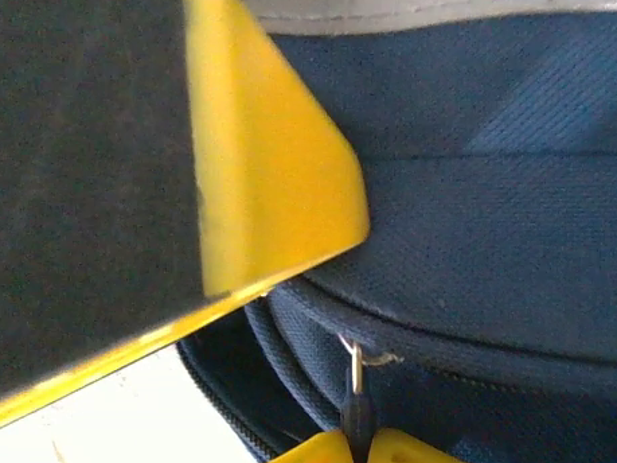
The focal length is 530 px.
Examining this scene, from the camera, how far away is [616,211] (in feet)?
0.239

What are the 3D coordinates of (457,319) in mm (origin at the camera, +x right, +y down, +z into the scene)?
(22, 13, 77)

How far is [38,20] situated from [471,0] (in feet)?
0.197

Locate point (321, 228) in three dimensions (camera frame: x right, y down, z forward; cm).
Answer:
(0.2, 0.0, 6.9)

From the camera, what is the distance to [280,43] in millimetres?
92

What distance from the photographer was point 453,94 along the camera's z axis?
0.270ft

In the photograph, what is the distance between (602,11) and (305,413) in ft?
0.292

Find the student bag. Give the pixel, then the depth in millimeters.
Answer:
(567, 249), 75 millimeters

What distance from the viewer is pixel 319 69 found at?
90mm

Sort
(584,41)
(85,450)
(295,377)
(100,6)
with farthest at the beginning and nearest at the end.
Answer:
(85,450) > (295,377) > (584,41) > (100,6)

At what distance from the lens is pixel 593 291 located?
0.072 meters

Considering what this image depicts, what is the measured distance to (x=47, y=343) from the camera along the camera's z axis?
0.147ft

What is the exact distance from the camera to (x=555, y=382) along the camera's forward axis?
7.1cm

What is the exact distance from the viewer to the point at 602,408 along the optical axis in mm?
76

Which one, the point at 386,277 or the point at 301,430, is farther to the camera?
the point at 301,430

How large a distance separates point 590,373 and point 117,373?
0.176m

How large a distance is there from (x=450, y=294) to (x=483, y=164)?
0.071 feet

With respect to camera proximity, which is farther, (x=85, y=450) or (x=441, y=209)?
(x=85, y=450)
